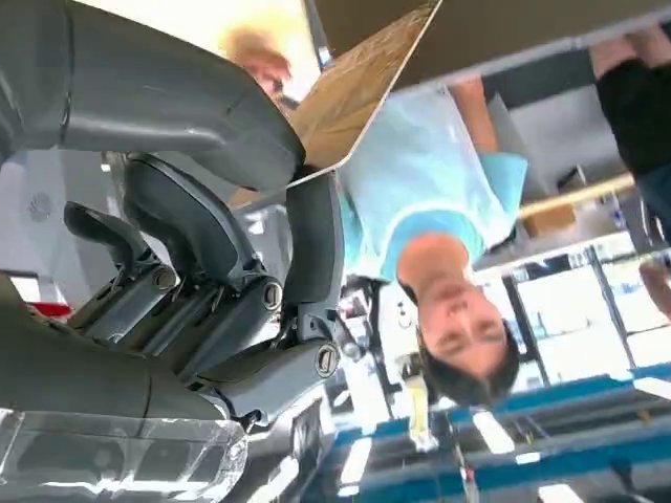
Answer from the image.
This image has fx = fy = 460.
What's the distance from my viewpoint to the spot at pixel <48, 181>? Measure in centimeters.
Around 132.4 centimeters
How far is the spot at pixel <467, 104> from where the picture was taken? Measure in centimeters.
Around 93.4 centimeters
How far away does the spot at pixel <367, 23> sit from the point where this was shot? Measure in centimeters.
Around 29.8 centimeters
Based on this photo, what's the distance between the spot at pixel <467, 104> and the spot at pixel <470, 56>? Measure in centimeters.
Around 69.3 centimeters
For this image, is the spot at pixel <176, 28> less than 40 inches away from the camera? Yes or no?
Yes
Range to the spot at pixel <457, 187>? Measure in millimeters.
Around 905 millimeters
